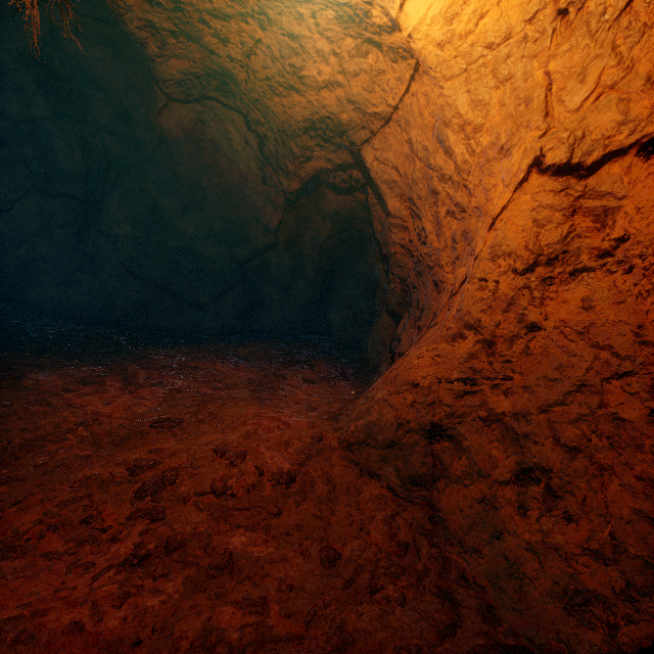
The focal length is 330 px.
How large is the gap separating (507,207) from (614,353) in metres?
1.38

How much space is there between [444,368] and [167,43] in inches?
240

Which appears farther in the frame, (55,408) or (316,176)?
(316,176)

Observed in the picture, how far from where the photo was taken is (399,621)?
1.41 metres

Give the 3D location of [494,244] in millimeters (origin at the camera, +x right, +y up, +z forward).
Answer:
(1319, 650, 2582)

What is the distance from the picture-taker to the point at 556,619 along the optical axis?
1345 millimetres

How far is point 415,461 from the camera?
97.7 inches

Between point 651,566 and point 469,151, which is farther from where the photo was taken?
point 469,151

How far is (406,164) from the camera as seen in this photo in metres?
4.88

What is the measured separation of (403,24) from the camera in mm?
3258

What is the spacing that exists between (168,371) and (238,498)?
101 inches

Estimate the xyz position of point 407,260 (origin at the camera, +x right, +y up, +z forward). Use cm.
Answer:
(134, 112, 547)

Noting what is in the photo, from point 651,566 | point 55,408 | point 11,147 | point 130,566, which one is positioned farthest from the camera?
point 11,147

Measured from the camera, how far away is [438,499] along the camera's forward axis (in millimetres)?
2283

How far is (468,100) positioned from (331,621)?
4205 mm

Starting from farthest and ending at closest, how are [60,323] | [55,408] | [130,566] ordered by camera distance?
[60,323], [55,408], [130,566]

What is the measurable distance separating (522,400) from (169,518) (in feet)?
7.56

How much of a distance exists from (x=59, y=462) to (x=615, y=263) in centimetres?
369

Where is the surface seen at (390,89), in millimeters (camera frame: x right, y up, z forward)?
(851, 3167, 4359)

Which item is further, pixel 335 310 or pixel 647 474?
pixel 335 310

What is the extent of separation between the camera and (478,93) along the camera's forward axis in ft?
10.3

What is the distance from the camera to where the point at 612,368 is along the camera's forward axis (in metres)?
1.65

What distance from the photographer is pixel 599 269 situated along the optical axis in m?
1.92
